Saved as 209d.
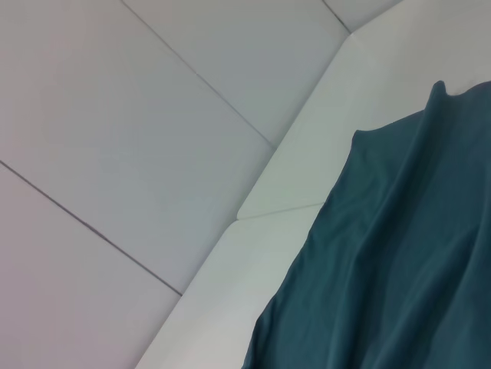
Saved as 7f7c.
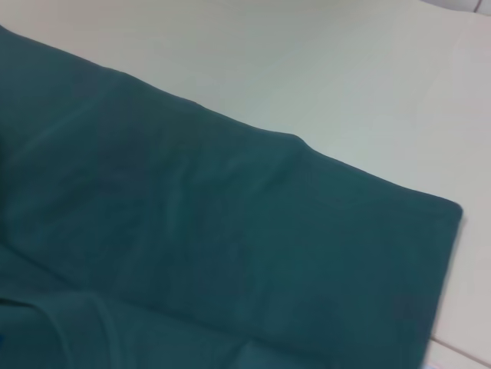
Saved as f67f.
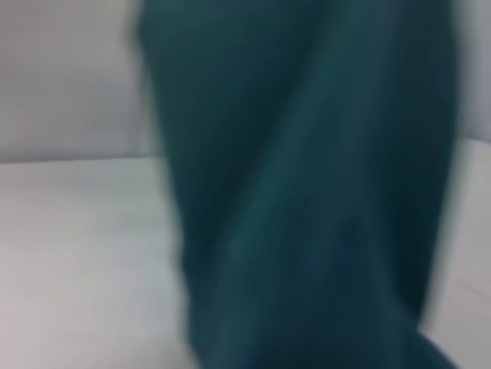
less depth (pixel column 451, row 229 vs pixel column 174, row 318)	Pixel column 174, row 318
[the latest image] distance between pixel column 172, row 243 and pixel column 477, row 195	48.2 centimetres
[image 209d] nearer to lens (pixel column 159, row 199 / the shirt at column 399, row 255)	The shirt at column 399, row 255
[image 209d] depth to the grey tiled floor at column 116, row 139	89.6 centimetres
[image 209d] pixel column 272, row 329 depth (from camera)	56.0 centimetres
